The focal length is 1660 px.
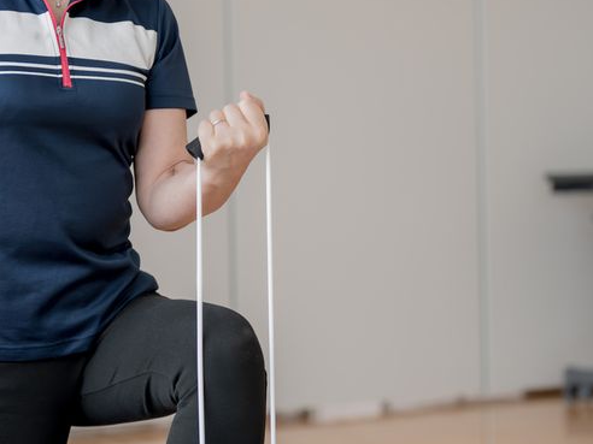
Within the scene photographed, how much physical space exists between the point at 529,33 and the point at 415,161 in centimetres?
70

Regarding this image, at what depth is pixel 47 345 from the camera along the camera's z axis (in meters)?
2.12

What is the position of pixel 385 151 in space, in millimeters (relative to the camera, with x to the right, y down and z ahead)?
(296, -237, 5539)

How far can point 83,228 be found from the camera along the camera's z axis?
214 cm

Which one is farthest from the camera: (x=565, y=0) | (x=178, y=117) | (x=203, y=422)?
(x=565, y=0)

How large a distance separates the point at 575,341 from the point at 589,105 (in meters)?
0.87

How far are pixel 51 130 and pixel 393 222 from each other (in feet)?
11.5

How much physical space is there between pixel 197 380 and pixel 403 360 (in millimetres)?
3670

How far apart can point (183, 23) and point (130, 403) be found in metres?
3.10

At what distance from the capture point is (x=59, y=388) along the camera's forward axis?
214cm

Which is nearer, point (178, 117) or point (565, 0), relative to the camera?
point (178, 117)

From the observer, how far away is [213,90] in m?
5.14

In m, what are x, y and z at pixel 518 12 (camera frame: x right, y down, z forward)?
(0.79, -0.74, 5.87)

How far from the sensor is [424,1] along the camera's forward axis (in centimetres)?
562

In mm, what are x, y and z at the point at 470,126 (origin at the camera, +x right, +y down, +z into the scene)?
(605, -331, 5760)

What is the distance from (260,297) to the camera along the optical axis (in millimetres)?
5230

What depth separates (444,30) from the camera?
568cm

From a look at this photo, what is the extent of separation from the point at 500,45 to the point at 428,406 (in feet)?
4.23

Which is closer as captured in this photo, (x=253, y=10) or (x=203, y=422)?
(x=203, y=422)

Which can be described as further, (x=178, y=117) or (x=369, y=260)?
(x=369, y=260)

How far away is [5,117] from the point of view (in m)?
2.10

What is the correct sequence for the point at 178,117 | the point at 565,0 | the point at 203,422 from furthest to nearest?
the point at 565,0 → the point at 178,117 → the point at 203,422

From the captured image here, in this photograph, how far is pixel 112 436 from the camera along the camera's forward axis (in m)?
5.03
